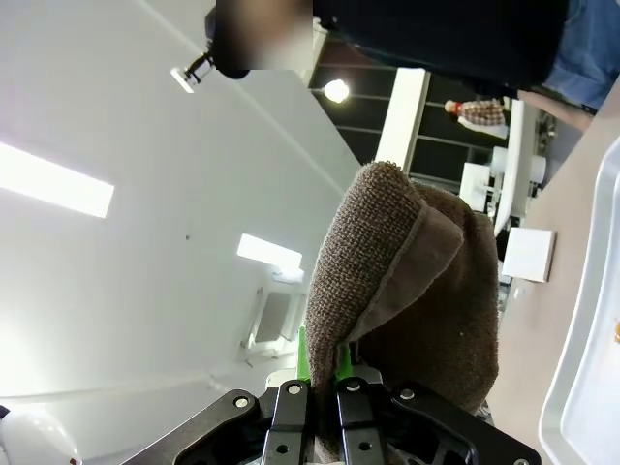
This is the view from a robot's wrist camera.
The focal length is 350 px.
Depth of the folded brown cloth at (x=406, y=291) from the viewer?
0.11 metres
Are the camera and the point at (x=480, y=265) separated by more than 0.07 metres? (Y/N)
Y
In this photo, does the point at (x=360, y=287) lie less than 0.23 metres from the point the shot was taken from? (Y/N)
Y
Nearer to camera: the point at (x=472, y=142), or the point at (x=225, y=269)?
The point at (x=225, y=269)
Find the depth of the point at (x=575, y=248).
0.46 metres
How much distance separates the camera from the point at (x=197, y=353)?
2.49 metres
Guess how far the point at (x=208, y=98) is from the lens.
2.10 metres
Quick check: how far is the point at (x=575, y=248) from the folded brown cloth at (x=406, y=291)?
0.53 metres
